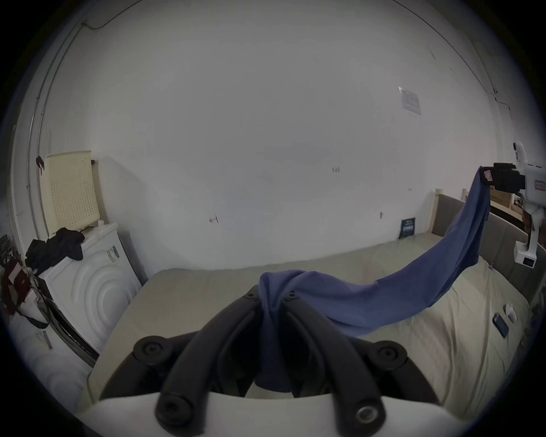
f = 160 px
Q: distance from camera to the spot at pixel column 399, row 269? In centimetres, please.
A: ~61.7cm
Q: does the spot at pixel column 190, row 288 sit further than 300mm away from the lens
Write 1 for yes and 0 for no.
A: 1
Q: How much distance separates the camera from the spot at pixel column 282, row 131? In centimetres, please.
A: ~67.5cm
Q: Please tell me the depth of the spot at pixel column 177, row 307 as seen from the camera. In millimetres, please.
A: ~526mm
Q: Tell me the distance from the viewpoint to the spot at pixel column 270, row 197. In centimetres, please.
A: ~77.2cm
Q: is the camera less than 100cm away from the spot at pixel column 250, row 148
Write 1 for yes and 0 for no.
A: 1
